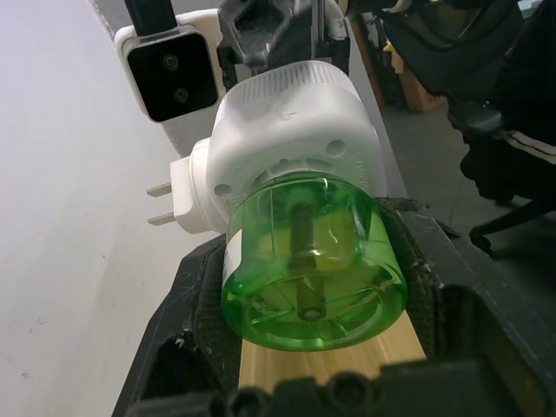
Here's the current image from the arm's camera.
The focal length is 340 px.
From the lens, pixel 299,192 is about 8.1 centimeters away.
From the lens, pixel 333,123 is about 8.9 centimeters away.
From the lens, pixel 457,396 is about 5.2 centimeters away.
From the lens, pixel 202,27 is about 16.9 centimeters away.
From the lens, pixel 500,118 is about 87.8 centimeters away.
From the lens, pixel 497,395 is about 5.2 centimeters away.
